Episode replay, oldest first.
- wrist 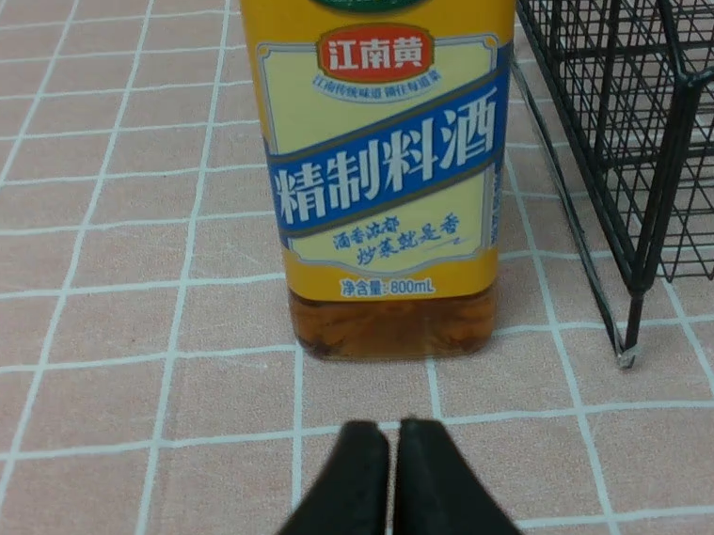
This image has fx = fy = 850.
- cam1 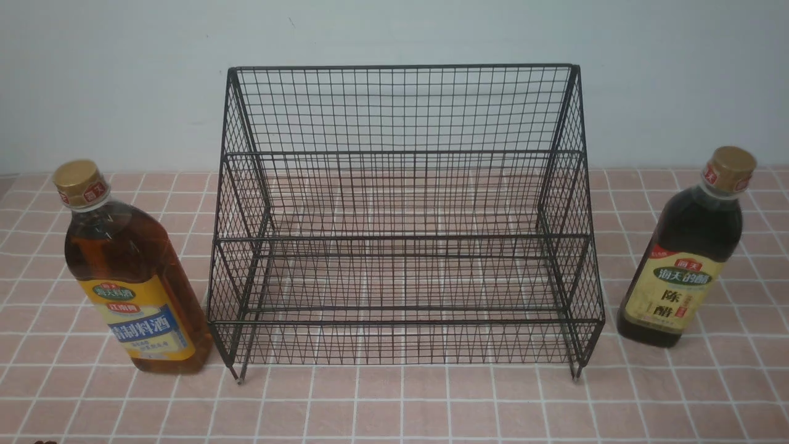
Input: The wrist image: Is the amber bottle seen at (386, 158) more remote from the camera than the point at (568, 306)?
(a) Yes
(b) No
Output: b
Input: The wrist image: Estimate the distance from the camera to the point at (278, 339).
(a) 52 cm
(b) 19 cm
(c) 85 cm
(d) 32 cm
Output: d
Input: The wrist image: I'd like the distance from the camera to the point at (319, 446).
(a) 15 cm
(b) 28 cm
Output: b
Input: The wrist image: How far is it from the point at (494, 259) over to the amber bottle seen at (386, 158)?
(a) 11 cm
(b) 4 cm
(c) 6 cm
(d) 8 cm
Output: c
